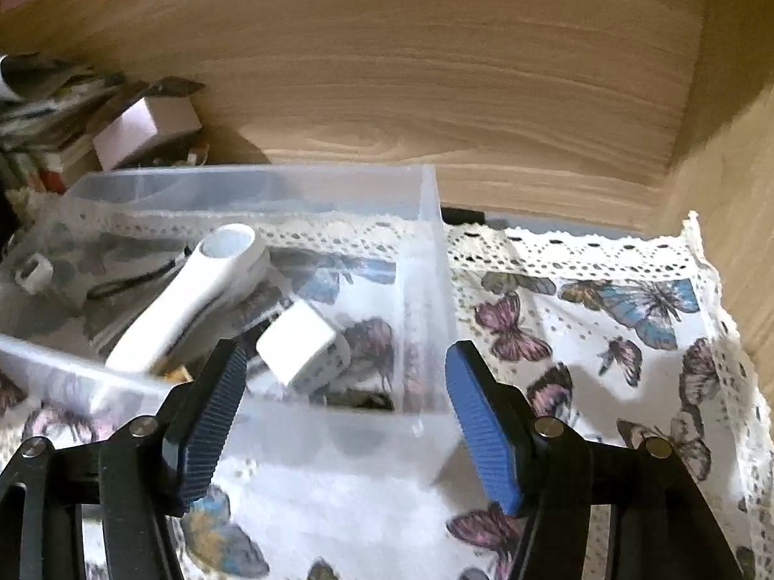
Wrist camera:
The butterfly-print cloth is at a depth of 13 centimetres.
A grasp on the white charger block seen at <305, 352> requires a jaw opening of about 4 centimetres.
